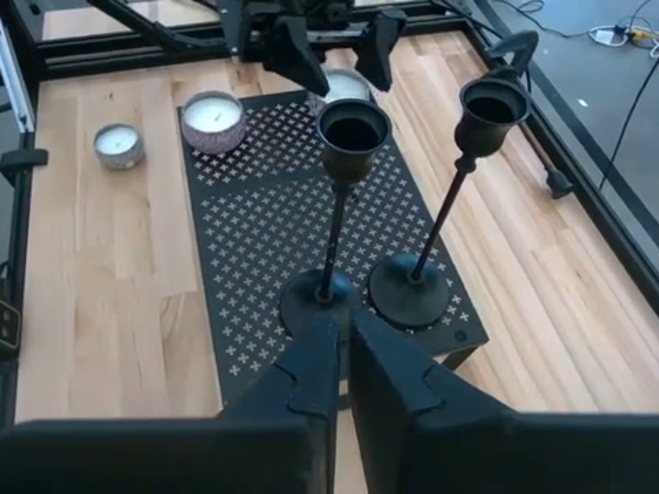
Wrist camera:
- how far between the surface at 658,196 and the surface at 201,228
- About 200.1 cm.
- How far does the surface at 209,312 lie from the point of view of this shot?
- Close to 34.7 cm.
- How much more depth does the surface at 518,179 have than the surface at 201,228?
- 26.0 cm farther.
